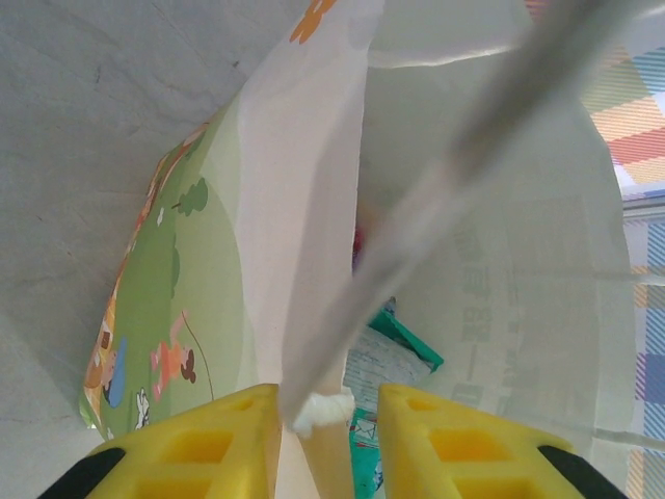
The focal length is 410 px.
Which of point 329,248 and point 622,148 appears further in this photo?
point 622,148

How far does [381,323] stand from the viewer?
239 millimetres

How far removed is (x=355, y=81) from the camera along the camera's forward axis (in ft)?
0.27

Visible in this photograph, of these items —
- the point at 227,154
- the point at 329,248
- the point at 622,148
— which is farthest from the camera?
the point at 622,148

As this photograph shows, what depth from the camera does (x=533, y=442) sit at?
6.4cm

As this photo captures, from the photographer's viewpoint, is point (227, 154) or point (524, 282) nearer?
point (227, 154)

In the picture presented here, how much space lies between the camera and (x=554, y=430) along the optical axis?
188 mm

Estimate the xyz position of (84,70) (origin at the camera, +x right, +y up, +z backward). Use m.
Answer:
(-0.168, 0.126, -0.281)

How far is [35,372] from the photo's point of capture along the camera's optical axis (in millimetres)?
254

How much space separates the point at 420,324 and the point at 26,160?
0.891 ft

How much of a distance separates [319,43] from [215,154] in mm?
54

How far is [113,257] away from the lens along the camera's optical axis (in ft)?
0.94

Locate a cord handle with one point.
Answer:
(457, 146)

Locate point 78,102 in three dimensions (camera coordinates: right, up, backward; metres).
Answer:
(-0.171, 0.102, -0.277)

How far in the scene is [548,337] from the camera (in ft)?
0.67

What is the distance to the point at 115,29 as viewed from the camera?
29.5 cm

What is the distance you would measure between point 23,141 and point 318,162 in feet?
0.85

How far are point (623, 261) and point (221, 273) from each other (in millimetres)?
173
